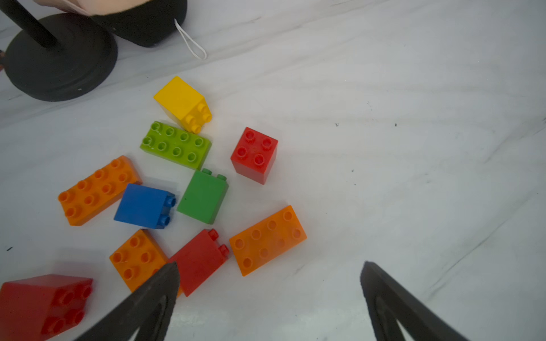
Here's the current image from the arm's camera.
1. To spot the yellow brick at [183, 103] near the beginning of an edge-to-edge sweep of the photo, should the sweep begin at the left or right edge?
left
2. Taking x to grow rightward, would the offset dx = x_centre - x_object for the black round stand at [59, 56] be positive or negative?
positive
